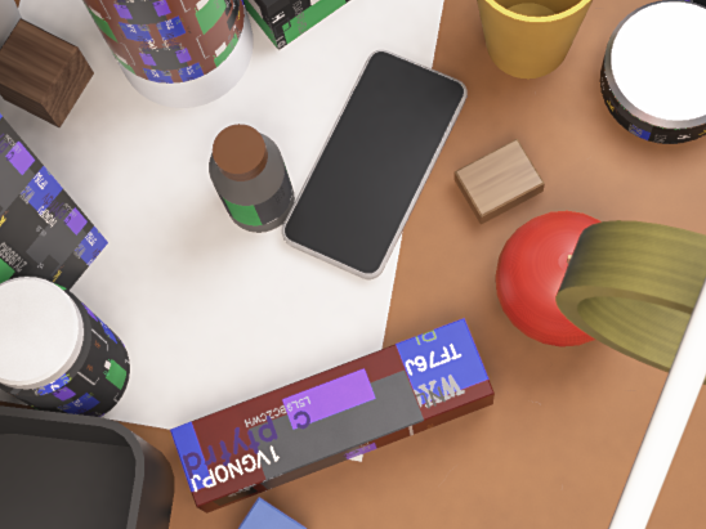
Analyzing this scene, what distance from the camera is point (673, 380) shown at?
16.13 inches

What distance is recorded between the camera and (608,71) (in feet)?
2.760

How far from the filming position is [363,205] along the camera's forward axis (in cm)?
85.4

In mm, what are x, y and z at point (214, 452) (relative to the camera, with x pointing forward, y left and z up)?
(790, 79, -108)

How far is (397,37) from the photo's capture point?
892 mm

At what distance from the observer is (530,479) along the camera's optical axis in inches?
31.88

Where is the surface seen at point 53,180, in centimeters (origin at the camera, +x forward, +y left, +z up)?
(75.1, 16.2, 4.5)

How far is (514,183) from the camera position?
84.2 cm

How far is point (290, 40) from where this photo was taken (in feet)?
2.929

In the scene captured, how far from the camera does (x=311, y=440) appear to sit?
788 millimetres

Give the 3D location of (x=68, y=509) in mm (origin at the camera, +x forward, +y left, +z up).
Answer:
(821, 169, -146)

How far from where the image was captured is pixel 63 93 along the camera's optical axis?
87.2cm

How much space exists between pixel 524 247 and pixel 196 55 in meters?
0.226
